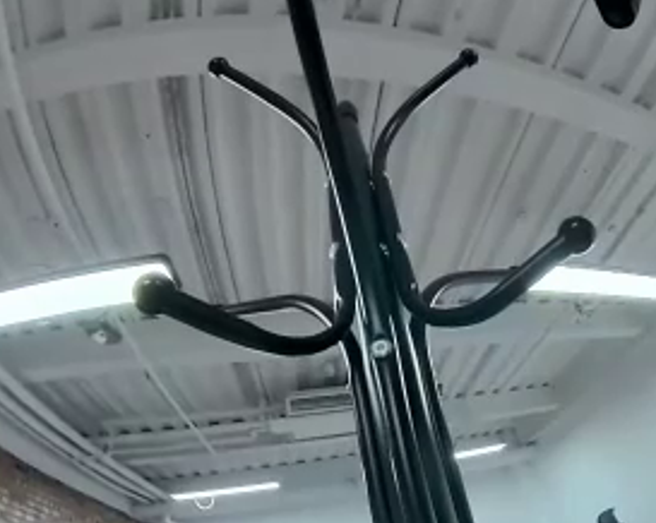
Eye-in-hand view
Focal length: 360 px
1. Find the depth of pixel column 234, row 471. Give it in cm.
Looks like 411.9 centimetres.
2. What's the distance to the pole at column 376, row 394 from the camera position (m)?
The pole at column 376, row 394 sits about 0.158 metres away.
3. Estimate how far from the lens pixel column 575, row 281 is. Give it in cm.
It's 122.2 centimetres away.
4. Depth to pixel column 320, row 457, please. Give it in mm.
4205 millimetres from the camera.
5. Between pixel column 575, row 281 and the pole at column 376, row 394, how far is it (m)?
1.417 metres or so.
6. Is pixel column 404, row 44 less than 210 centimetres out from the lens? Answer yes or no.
Yes.
